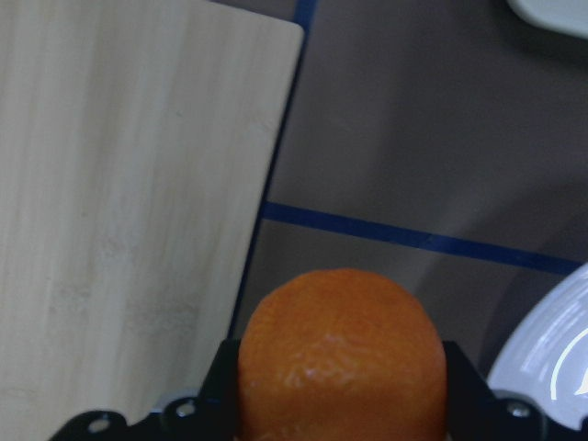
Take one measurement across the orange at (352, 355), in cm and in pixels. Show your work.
Real size ≈ 6.5 cm
Endpoints: (239, 355), (444, 355)
Apparent size = 444 - 239 = 205 px
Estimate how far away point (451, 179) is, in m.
0.250
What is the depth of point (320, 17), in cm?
22.5
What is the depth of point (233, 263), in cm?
25.3
